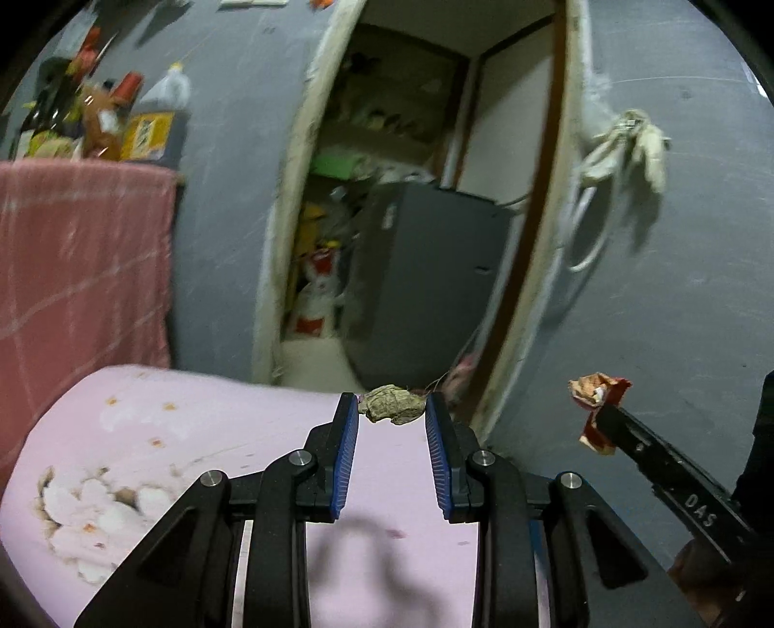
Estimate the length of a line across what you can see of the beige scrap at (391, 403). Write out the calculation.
Physical size ≈ 1.4 cm
Opposite edges: (390, 418), (393, 385)
Size in pixels = √((393 − 390)² + (418 − 385)²) = 33 px
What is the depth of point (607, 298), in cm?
65.8
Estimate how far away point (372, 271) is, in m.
1.16
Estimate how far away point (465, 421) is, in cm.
102.1
